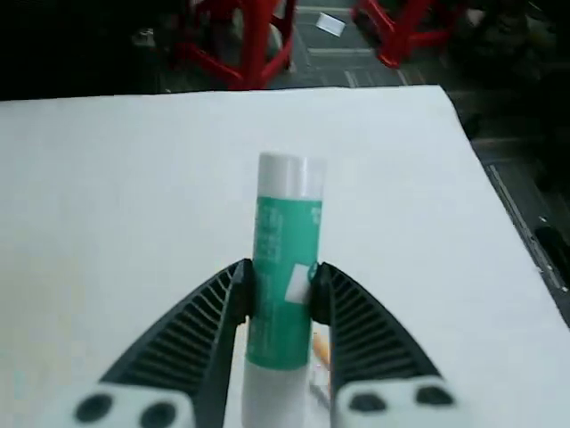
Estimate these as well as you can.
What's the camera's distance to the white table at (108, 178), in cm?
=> About 37.7 cm
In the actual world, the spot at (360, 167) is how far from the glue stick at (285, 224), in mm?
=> About 350 mm
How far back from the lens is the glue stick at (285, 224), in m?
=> About 0.131 m
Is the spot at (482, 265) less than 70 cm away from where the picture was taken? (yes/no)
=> Yes
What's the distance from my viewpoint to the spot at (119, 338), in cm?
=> About 32.6 cm
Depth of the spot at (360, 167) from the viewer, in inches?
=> About 18.3 in
